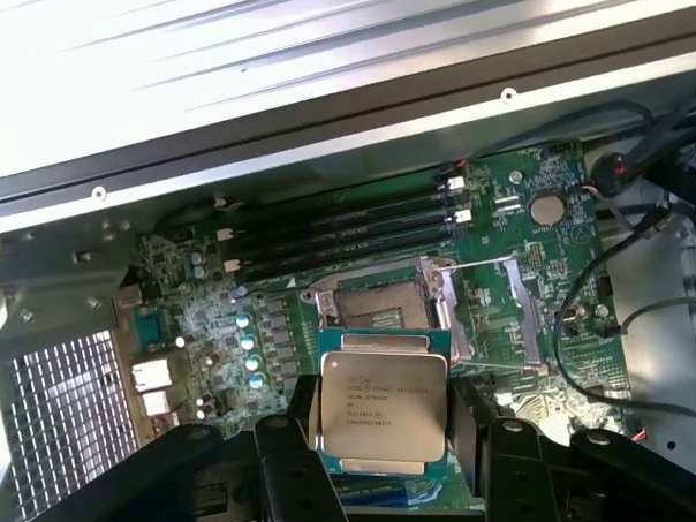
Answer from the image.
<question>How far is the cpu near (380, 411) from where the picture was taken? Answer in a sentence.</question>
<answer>The distance from the camera to the cpu near (380, 411) is 137 mm.</answer>
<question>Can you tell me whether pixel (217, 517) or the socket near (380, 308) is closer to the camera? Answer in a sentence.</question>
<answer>For pixel (217, 517) versus the socket near (380, 308), closer to the camera is pixel (217, 517).</answer>
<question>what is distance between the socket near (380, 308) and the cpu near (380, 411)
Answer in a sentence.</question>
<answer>Going straight from the socket near (380, 308) to the cpu near (380, 411) covers 156 mm.</answer>
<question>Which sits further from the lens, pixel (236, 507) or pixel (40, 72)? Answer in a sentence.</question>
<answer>Between pixel (40, 72) and pixel (236, 507), the greater distance from the camera belongs to pixel (40, 72).</answer>
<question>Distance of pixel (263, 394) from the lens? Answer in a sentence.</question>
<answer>Pixel (263, 394) is at a depth of 308 mm.</answer>
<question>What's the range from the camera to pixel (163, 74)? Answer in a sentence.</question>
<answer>From where the picture was taken, pixel (163, 74) is about 319 mm away.</answer>
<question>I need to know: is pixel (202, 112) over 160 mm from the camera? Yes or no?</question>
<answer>Yes.</answer>
